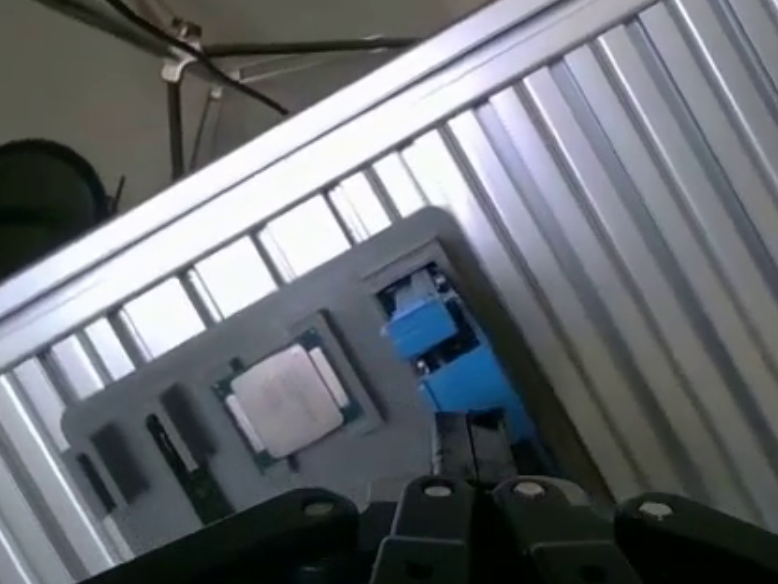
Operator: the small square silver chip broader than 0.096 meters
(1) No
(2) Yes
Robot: 1
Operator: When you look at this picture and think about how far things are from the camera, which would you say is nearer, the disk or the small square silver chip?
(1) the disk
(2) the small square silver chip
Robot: 1
